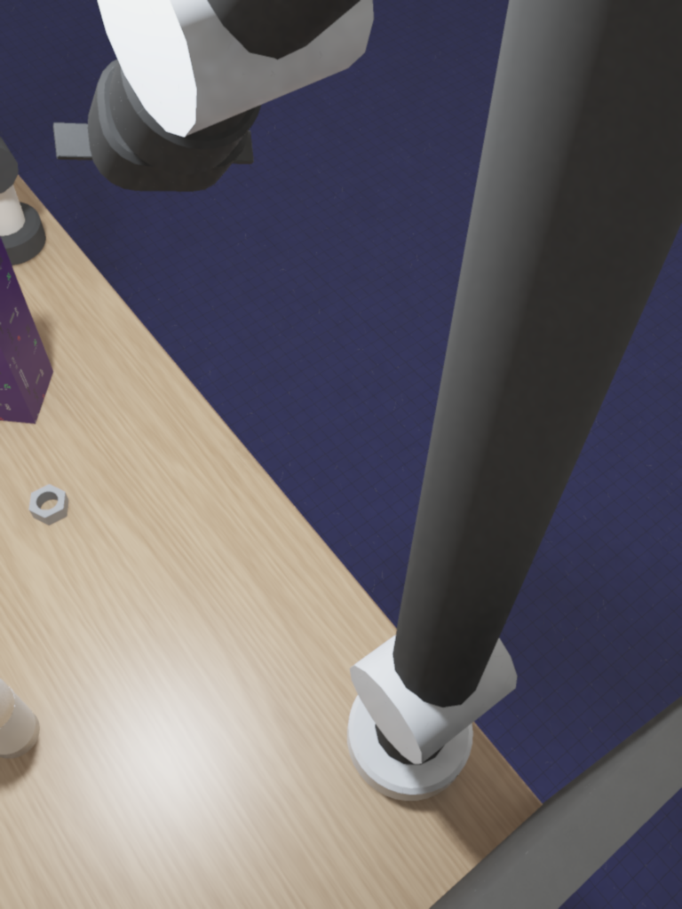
Input: How distant is the surface at column 676, row 727 from the nut seen at column 44, row 497?
Output: roughly 64.7 cm
Input: In terms of distance to the camera, which is greater: the nut seen at column 44, row 497 or the surface at column 554, row 247?
Output: the nut seen at column 44, row 497
Input: How far is the surface at column 396, row 367 from where the picture was taken?
Output: roughly 212.7 cm
Input: Looking from the camera, how much further away is the surface at column 59, row 511 than the surface at column 131, row 73?
Output: roughly 45.3 cm
Input: Taking 20 cm as the threshold, is the surface at column 676, row 727 beyond it from the camera? Write 1 for yes and 0 for no.
Output: 1
Input: What is the Euclidean distance between the surface at column 404, row 161 and the surface at column 396, row 367?
Output: roughly 77.4 cm
Input: Any idea how far the surface at column 131, row 73 is from the surface at column 352, row 727?
Output: roughly 52.4 cm
Input: Work out whether the surface at column 404, row 161 or the surface at column 352, row 727 is the more distant one.
Output: the surface at column 404, row 161
